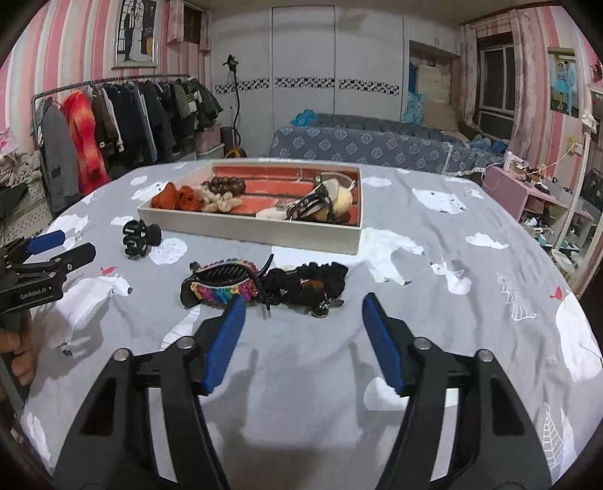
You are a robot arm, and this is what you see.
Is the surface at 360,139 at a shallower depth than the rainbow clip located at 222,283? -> No
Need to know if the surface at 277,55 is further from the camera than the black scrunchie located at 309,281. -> Yes
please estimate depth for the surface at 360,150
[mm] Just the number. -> 1453
